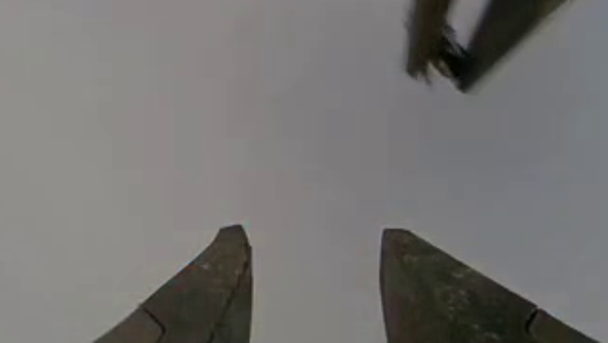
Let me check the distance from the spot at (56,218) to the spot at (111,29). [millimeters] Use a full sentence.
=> As the crow flies, the spot at (56,218) to the spot at (111,29) is 106 mm.
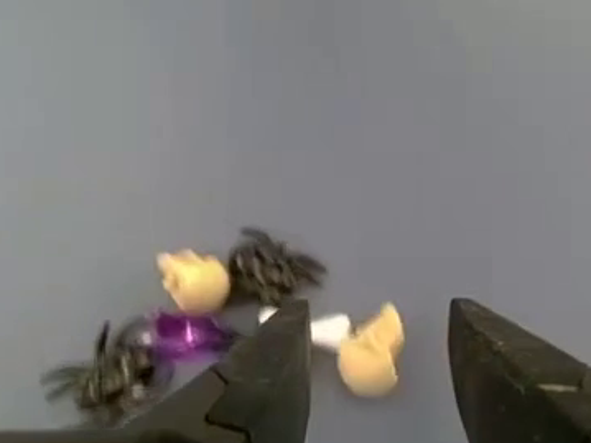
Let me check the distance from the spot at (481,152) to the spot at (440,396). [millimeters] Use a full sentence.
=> As the crow flies, the spot at (481,152) to the spot at (440,396) is 81 mm.
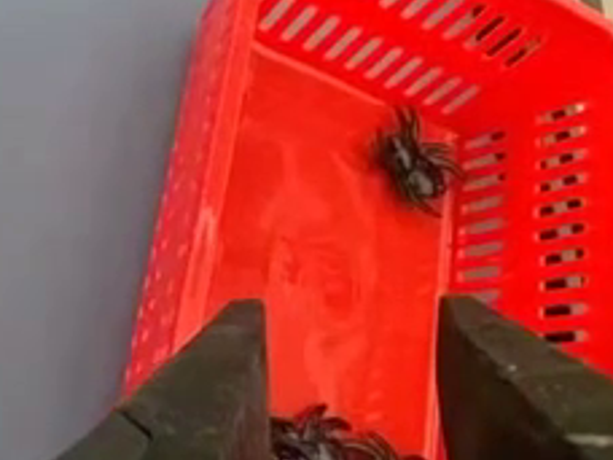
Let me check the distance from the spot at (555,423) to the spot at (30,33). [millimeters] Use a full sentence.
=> As the crow flies, the spot at (555,423) to the spot at (30,33) is 170 mm.
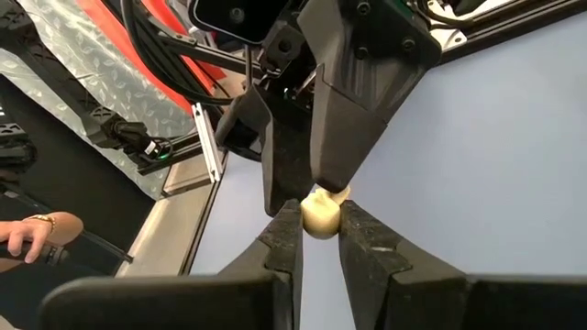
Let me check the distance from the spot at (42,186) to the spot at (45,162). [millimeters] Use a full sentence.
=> As the crow flies, the spot at (42,186) to the spot at (45,162) is 173 mm.
